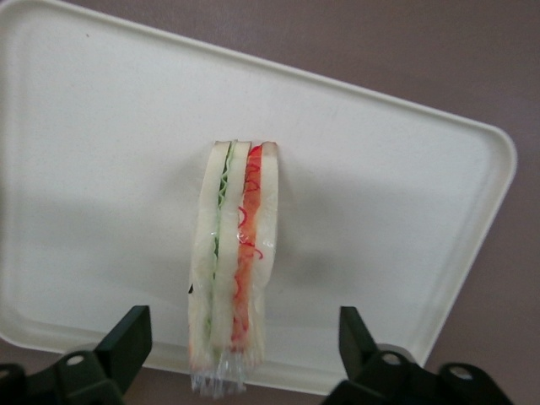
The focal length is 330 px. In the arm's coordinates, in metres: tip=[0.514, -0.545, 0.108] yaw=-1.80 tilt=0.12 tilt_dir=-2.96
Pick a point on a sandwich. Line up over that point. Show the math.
Sandwich: pixel (237, 262)
Going straight down, the gripper lands at: (248, 285)
Error right in the image: about -0.006 m
Error up in the image: about 0.012 m
Image right, in the arm's axes = (cos(yaw), sin(yaw)) = (cos(-1.80), sin(-1.80)) = (-0.227, -0.974)
Image up, in the arm's axes = (-sin(yaw), cos(yaw)) = (0.974, -0.227)
Move = error right * image right + error up * image up = -0.006 * (-0.227, -0.974) + 0.012 * (0.974, -0.227) = (0.013, 0.003) m
Goal = tip + move = (0.514, -0.545) + (0.013, 0.003) = (0.527, -0.542) m
Length of the move = sqrt(0.013^2 + 0.003^2) = 0.013 m
Already lined up (within 0.02 m)? 0.013 < 0.02, so yes
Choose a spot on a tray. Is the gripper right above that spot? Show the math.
Tray: pixel (380, 194)
Going straight down, the gripper lands at: (248, 285)
Error right in the image: about 0.102 m
Error up in the image: about 0.033 m
Image right, in the arm's axes = (cos(yaw), sin(yaw)) = (cos(-1.80), sin(-1.80)) = (-0.227, -0.974)
Image up, in the arm's axes = (-sin(yaw), cos(yaw)) = (0.974, -0.227)
Move = error right * image right + error up * image up = 0.102 * (-0.227, -0.974) + 0.033 * (0.974, -0.227) = (0.009, -0.107) m
Goal = tip + move = (0.514, -0.545) + (0.009, -0.107) = (0.523, -0.652) m
Length of the move = sqrt(0.009^2 + (-0.107)^2) = 0.107 m
Lined up (within 0.02 m)? 0.107 >= 0.02, so no
